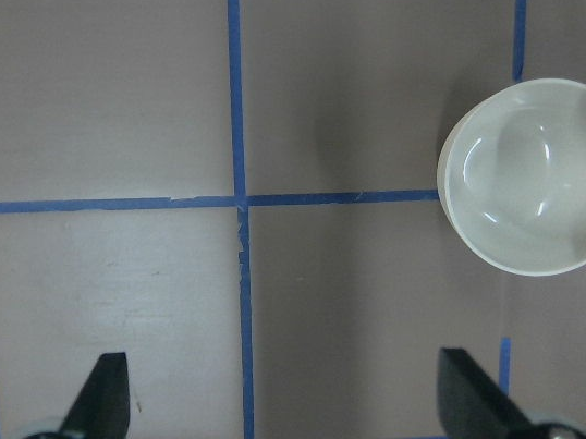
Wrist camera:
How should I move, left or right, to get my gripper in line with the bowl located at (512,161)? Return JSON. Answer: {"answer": "right"}
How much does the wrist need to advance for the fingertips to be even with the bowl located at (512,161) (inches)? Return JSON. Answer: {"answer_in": 11.6}
